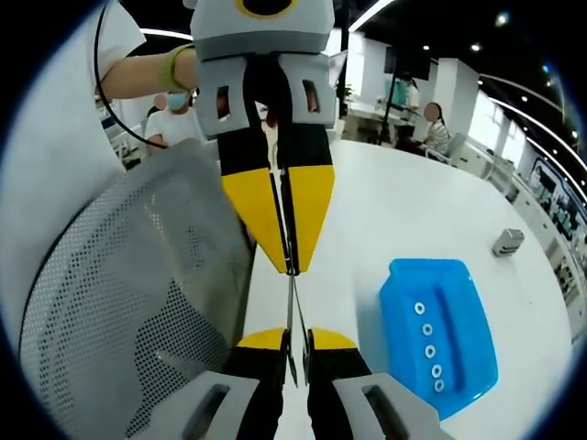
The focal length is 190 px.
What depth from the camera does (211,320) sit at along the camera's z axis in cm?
16.4

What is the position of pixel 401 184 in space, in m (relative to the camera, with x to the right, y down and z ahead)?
(0.258, -0.123, 0.412)

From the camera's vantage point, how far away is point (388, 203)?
0.34 m

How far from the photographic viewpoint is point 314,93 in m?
0.08

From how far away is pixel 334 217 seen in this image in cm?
30.3

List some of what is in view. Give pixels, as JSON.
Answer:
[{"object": "thin metal tweezers", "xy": [291, 307]}]

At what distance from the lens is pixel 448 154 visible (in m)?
1.46

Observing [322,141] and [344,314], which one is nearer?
[322,141]

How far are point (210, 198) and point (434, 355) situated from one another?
1.012 feet

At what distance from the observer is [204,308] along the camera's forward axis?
0.528ft

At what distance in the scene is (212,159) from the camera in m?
0.21

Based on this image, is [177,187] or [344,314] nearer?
[177,187]

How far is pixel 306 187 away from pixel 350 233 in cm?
21.6

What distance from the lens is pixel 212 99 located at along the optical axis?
2.86 inches

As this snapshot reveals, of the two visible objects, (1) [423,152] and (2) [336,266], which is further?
(1) [423,152]

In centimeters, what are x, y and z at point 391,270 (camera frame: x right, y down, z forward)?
(9.4, 3.5, 17.3)

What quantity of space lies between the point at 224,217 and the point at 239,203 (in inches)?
6.02

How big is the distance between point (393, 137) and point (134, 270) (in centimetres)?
246.9
